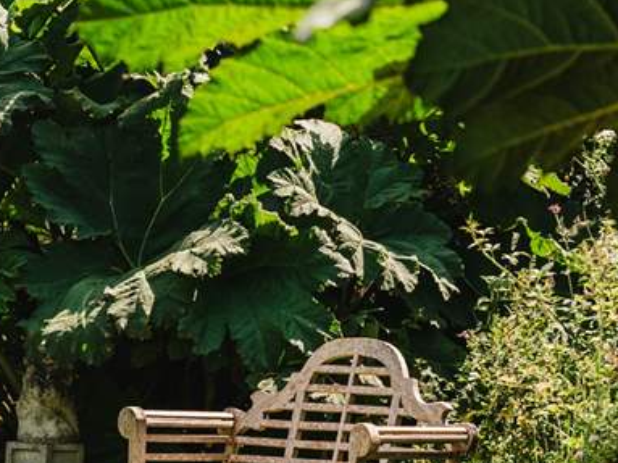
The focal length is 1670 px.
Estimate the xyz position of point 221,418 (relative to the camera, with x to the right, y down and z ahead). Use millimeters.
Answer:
(-401, 860, 7643)

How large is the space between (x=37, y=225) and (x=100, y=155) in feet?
3.39

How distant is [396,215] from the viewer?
872 cm

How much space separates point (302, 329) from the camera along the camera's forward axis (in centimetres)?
783

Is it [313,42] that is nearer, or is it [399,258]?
[313,42]

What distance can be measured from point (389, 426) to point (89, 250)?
208cm

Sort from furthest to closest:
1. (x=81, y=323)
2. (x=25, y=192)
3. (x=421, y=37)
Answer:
(x=25, y=192)
(x=81, y=323)
(x=421, y=37)

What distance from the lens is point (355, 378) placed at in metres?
8.15

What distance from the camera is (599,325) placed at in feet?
26.0

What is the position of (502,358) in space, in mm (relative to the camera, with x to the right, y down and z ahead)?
(931, 616, 8127)

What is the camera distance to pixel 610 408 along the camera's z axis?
7.28 meters

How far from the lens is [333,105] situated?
75cm

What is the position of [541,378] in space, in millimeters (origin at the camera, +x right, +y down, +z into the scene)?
(1073, 681, 7815)

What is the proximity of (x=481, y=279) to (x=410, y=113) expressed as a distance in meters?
8.69

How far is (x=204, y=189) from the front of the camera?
336 inches

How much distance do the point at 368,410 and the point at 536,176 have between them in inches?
73.6

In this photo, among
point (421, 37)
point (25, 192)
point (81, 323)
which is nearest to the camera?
point (421, 37)

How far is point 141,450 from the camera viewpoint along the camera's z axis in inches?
285

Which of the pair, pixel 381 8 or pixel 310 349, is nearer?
pixel 381 8

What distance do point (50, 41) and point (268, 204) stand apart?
1.59m

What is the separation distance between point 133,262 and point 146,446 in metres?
1.32

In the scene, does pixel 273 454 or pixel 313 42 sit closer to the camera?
pixel 313 42

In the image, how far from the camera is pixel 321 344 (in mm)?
8200
